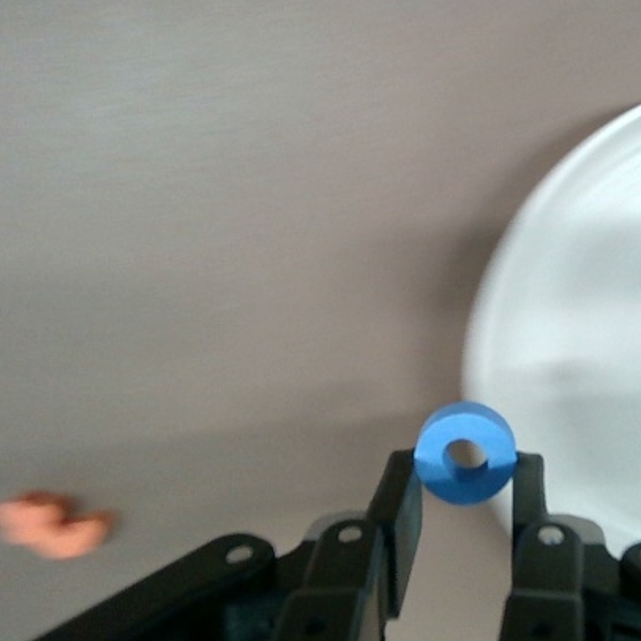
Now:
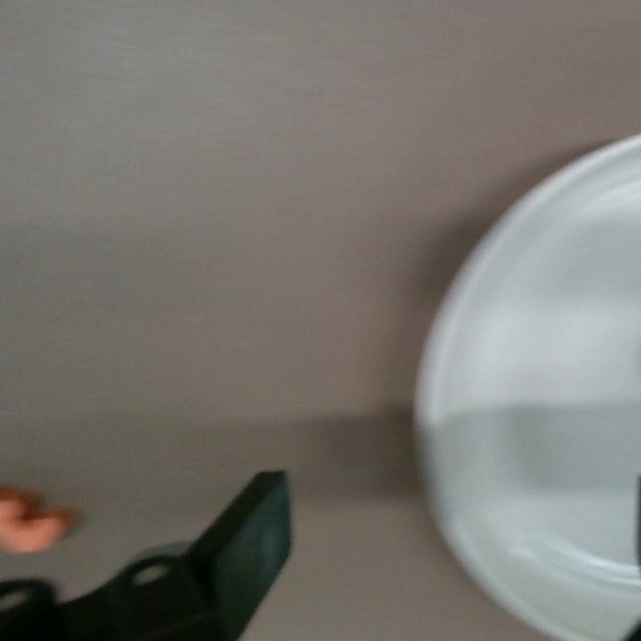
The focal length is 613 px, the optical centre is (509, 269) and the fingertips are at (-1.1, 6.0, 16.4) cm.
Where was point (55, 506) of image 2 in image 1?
[94, 509]
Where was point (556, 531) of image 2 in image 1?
[616, 506]
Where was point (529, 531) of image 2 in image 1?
[588, 511]
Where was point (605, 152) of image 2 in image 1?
[620, 122]
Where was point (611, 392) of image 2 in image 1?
out of view
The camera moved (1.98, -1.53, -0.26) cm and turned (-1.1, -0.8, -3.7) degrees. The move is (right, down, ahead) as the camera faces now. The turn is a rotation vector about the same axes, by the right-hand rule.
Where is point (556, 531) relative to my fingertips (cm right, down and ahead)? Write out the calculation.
Match in image 1: (616, 506)
Lens distortion: small
With the camera's turn undone = (616, 506) rotated by (1.1, 0.8, 3.7) degrees = (609, 500)
Disparity in x = 609 - 556 = 53 px
Pixels from centre = 609 - 509 = 100 px
Depth = (focal length * move right - pixels from centre * move ahead) / disparity = (613 * 1.98 - 100 * (-0.26)) / 53 = (1213.74 - (-26)) / 53 = 1239.74 / 53 = 23.4 cm
Right of the camera = (x - centre x) * depth / focal length = (556 - 509) * 23.4 / 613 = 1.8 cm
Down from the camera = (y - centre y) * depth / focal length = (531 - 269) * 23.4 / 613 = 10.0 cm
From the fingertips = (right, down, depth) - fingertips = (1.8, 10.0, 23.4) - (-1.1, 6.0, 16.4) = (2.9, 4.0, 7.0) cm
Would closing now pinch that exact spot? no
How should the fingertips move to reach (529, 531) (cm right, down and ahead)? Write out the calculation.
Match in image 1: (588, 511)
Lens distortion: small
With the camera's turn undone = (588, 511) rotated by (1.1, 0.8, 3.7) degrees = (581, 503)
Disparity in x = 581 - 529 = 52 px
Pixels from centre = 581 - 509 = 72 px
Depth = (focal length * move right - pixels from centre * move ahead) / disparity = (613 * 1.98 - 72 * (-0.26)) / 52 = (1213.74 - (-18.72)) / 52 = 1232.46 / 52 = 23.7 cm
Right of the camera = (x - centre x) * depth / focal length = (529 - 509) * 23.7 / 613 = 0.8 cm
Down from the camera = (y - centre y) * depth / focal length = (531 - 269) * 23.7 / 613 = 10.1 cm
From the fingertips = (right, down, depth) - fingertips = (0.8, 10.1, 23.7) - (-1.1, 6.0, 16.4) = (1.9, 4.1, 7.3) cm
Would closing now pinch that exact spot? no
